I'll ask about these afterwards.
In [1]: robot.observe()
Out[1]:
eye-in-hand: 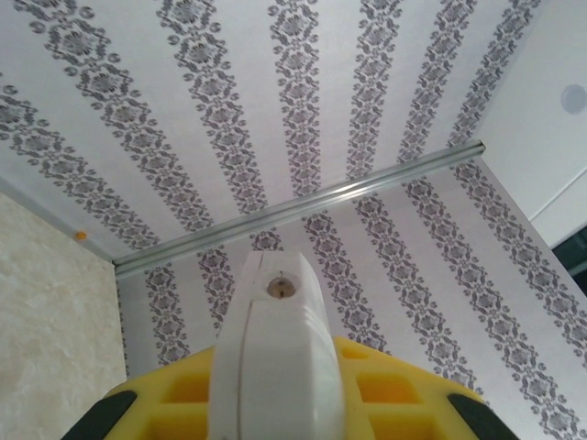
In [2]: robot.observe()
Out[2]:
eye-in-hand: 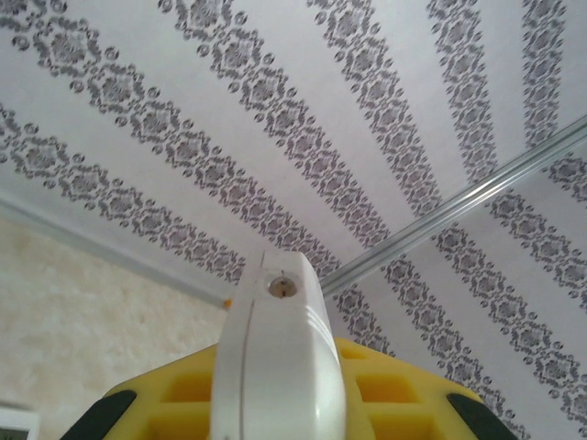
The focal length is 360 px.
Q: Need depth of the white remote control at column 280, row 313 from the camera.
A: That's 6.5 cm.
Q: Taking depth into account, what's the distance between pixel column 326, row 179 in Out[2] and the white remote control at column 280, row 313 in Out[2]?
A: Looks like 59.0 cm.
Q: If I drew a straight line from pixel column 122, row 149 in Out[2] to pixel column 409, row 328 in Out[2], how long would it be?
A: approx 64.4 cm
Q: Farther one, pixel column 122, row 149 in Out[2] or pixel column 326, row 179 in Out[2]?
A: That would be pixel column 326, row 179 in Out[2].
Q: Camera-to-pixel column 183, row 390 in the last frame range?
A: The depth is 7.1 cm.
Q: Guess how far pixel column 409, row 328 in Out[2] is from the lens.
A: 76.4 cm, roughly.
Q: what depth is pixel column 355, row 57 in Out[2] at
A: Pixel column 355, row 57 in Out[2] sits about 49.2 cm away.
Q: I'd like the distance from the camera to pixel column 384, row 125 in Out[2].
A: 59.8 cm.
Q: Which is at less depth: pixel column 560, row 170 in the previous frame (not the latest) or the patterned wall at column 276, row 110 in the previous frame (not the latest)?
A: That would be the patterned wall at column 276, row 110 in the previous frame (not the latest).
